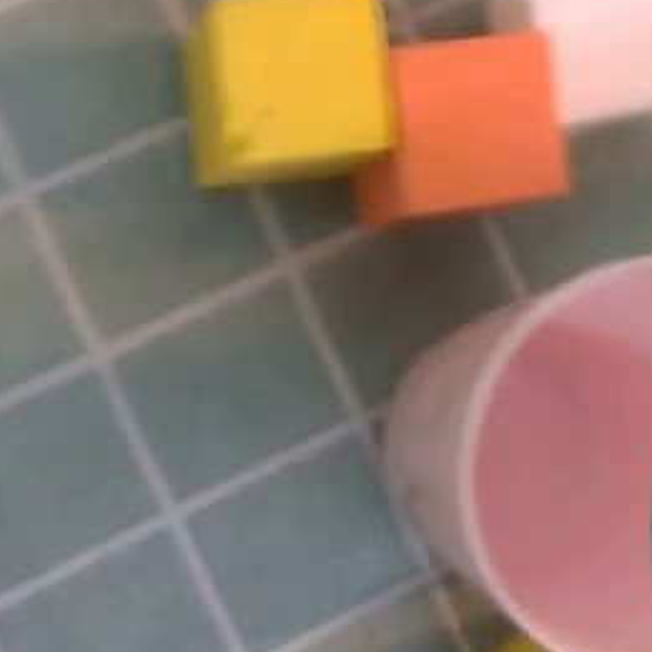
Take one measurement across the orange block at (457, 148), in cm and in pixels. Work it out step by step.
Real span ~ 3.4 cm
Opposite edges: (441, 43), (467, 209)
Apparent span = sqrt((467 - 441)**2 + (209 - 43)**2) = 168 px
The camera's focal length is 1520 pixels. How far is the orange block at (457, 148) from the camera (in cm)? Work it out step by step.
Distance from the camera = focal length * real span / apparent span = 1520 * 3.4 / 168 = 30.8 cm
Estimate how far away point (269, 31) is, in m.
0.307
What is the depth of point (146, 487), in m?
0.337
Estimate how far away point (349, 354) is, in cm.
34.6
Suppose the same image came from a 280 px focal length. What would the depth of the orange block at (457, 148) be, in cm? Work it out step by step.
Distance from the camera = focal length * real span / apparent span = 280 * 3.4 / 168 = 5.7 cm
